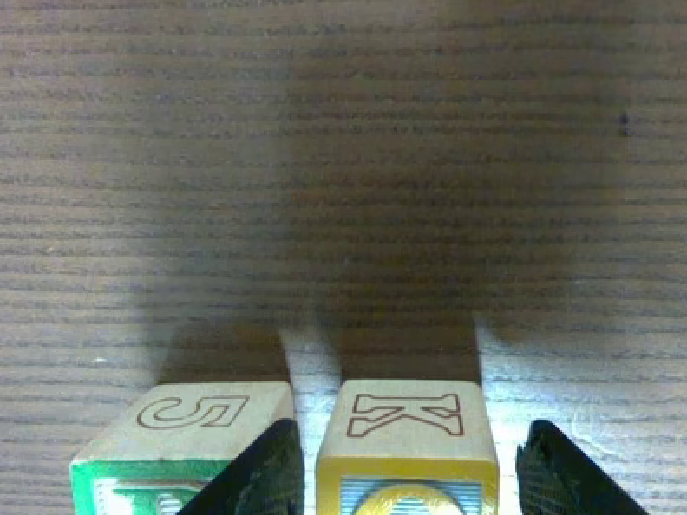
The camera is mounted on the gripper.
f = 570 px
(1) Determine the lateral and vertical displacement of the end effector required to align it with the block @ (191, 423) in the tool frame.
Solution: 4 cm left; 0 cm up
